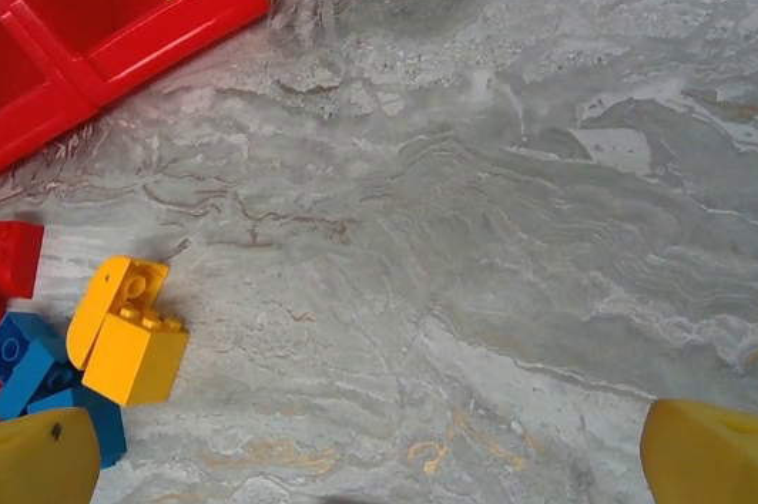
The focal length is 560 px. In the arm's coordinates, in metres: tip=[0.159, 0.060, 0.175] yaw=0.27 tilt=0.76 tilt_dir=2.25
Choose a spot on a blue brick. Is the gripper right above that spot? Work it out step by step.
Blue brick: at (6, 348)
Where the gripper would land: (505, 385)
Gap right in the picture ≈ -0.280 m
Gap up in the picture ≈ 0.023 m
Picture right, in the arm's axes = (cos(yaw), sin(yaw)) = (cos(0.27), sin(0.27)) = (0.964, 0.267)
Picture up, in the arm's axes = (-sin(yaw), cos(yaw)) = (-0.267, 0.964)
Move = gap right * picture right + gap up * picture up = -0.280 * (0.964, 0.267) + 0.023 * (-0.267, 0.964) = (-0.276, -0.053) m
Goal = tip + move = (0.159, 0.060) + (-0.276, -0.053) = (-0.117, 0.007) m
Distance to move = sqrt((-0.276)^2 + (-0.053)^2) = 0.281 m
Lined up (within 0.02 m)? 0.281 >= 0.02, so no
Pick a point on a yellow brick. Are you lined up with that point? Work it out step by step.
Yellow brick: at (136, 359)
Where the gripper would land: (505, 385)
Gap right in the picture ≈ -0.175 m
Gap up in the picture ≈ 0.014 m
Picture right, in the arm's axes = (cos(yaw), sin(yaw)) = (cos(0.27), sin(0.27)) = (0.964, 0.267)
Picture up, in the arm's axes = (-sin(yaw), cos(yaw)) = (-0.267, 0.964)
Move = gap right * picture right + gap up * picture up = -0.175 * (0.964, 0.267) + 0.014 * (-0.267, 0.964) = (-0.172, -0.033) m
Goal = tip + move = (0.159, 0.060) + (-0.172, -0.033) = (-0.013, 0.027) m
Distance to move = sqrt((-0.172)^2 + (-0.033)^2) = 0.175 m
Lined up (within 0.02 m)? 0.175 >= 0.02, so no
